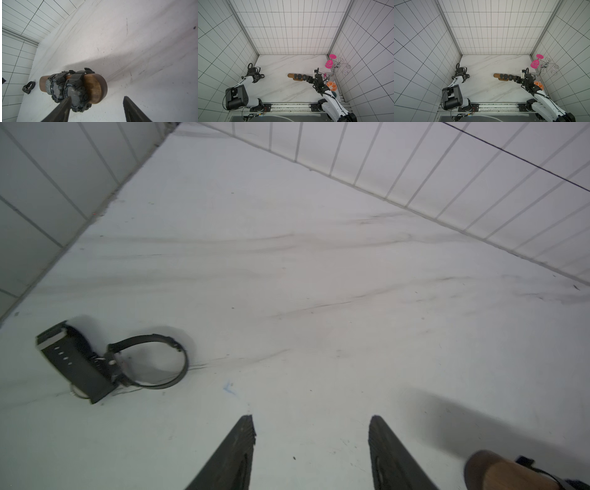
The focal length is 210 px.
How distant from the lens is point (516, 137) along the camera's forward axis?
1.066 feet

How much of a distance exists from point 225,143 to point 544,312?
72.9 centimetres

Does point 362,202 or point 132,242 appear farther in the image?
point 362,202

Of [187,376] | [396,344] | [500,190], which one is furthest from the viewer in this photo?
[500,190]

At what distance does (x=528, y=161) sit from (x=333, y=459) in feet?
1.809

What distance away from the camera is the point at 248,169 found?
16.19 inches

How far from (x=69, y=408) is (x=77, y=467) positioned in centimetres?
5.4

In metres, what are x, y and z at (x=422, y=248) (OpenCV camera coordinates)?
(0.265, -0.113, 0.424)

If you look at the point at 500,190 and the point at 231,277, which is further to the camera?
the point at 500,190

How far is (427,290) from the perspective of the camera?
391 mm

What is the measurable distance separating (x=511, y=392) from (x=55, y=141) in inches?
30.24

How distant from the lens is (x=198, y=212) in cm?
36.2

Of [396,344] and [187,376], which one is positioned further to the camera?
[396,344]

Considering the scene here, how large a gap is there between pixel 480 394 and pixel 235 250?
46.1 cm

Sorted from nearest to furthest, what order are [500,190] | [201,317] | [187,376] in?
[187,376]
[201,317]
[500,190]

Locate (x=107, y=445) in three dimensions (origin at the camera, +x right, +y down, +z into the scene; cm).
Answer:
(-18.6, 12.9, 21.7)

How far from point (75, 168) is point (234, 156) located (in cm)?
23.8

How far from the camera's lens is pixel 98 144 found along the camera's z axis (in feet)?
1.095

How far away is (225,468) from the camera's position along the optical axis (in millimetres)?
67

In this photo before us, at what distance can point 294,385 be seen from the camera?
0.932ft

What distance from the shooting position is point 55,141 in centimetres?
29.2

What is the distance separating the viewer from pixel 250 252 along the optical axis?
1.156 ft

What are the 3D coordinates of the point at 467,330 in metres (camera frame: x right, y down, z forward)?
(0.319, 0.042, 0.373)
